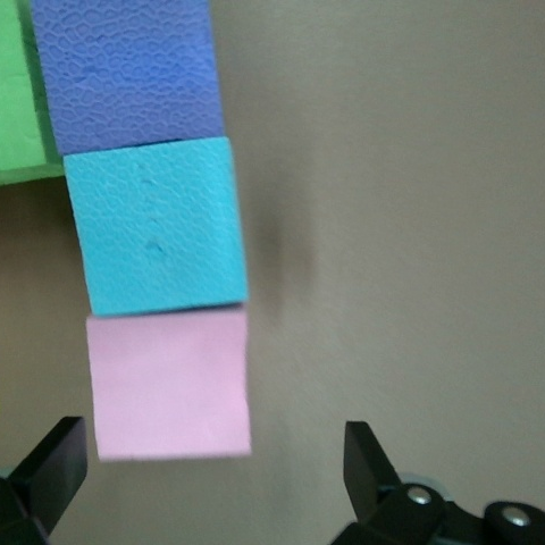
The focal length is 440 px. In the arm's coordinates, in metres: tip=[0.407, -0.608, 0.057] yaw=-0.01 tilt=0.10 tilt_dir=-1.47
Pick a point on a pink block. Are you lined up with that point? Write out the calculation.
Pink block: pixel (168, 385)
Going straight down, the gripper lands at: (216, 443)
Gap right in the image: about -0.016 m
Gap up in the image: about 0.023 m
Image right, in the arm's axes = (cos(yaw), sin(yaw)) = (cos(-0.01), sin(-0.01)) = (1.000, -0.010)
Image up, in the arm's axes = (-sin(yaw), cos(yaw)) = (0.010, 1.000)
Move = gap right * image right + gap up * image up = -0.016 * (1.000, -0.010) + 0.023 * (0.010, 1.000) = (-0.016, 0.023) m
New position = tip + move = (0.407, -0.608) + (-0.016, 0.023) = (0.391, -0.585) m
Distance to move = sqrt((-0.016)^2 + 0.023^2) = 0.028 m
Lined up (within 0.02 m)? 0.028 >= 0.02, so no
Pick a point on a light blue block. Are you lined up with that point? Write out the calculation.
Light blue block: pixel (159, 224)
Going straight down, the gripper lands at: (216, 443)
Gap right in the image: about -0.018 m
Gap up in the image: about 0.082 m
Image right, in the arm's axes = (cos(yaw), sin(yaw)) = (cos(-0.01), sin(-0.01)) = (1.000, -0.010)
Image up, in the arm's axes = (-sin(yaw), cos(yaw)) = (0.010, 1.000)
Move = gap right * image right + gap up * image up = -0.018 * (1.000, -0.010) + 0.082 * (0.010, 1.000) = (-0.017, 0.082) m
New position = tip + move = (0.407, -0.608) + (-0.017, 0.082) = (0.390, -0.526) m
Distance to move = sqrt((-0.017)^2 + 0.082^2) = 0.084 m
Lined up (within 0.02 m)? 0.084 >= 0.02, so no
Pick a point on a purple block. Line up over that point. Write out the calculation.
Purple block: pixel (125, 70)
Going straight down, the gripper lands at: (216, 443)
Gap right in the image: about -0.027 m
Gap up in the image: about 0.133 m
Image right, in the arm's axes = (cos(yaw), sin(yaw)) = (cos(-0.01), sin(-0.01)) = (1.000, -0.010)
Image up, in the arm's axes = (-sin(yaw), cos(yaw)) = (0.010, 1.000)
Move = gap right * image right + gap up * image up = -0.027 * (1.000, -0.010) + 0.133 * (0.010, 1.000) = (-0.026, 0.133) m
New position = tip + move = (0.407, -0.608) + (-0.026, 0.133) = (0.381, -0.475) m
Distance to move = sqrt((-0.026)^2 + 0.133^2) = 0.136 m
Lined up before the move (within 0.02 m)? 0.136 >= 0.02, so no
